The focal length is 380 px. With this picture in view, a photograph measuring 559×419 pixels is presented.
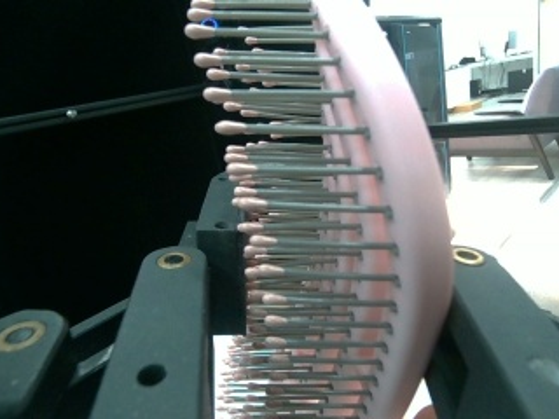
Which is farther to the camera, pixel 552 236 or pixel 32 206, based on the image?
pixel 552 236

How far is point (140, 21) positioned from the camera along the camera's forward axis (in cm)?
110.4

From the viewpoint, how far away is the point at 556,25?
388.5 cm

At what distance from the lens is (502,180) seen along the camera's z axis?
309.3cm

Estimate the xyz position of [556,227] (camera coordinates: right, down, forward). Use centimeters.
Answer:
(155.9, 10.3, 216.2)

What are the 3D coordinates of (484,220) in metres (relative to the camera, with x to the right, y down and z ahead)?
(1.312, 0.072, 2.453)

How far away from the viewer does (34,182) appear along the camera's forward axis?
992 millimetres

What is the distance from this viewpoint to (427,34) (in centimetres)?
182.4

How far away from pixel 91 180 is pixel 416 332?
1.171m

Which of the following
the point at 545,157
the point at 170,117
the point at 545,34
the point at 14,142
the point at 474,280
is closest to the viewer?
the point at 474,280

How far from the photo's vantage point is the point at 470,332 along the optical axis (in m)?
0.060

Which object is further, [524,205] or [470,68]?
[470,68]

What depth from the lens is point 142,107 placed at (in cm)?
113.5

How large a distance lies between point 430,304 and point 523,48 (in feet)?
17.166

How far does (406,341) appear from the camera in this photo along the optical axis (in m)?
0.066

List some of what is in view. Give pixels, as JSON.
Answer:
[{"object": "hairbrush", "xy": [390, 199]}]

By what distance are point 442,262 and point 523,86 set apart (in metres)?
5.228
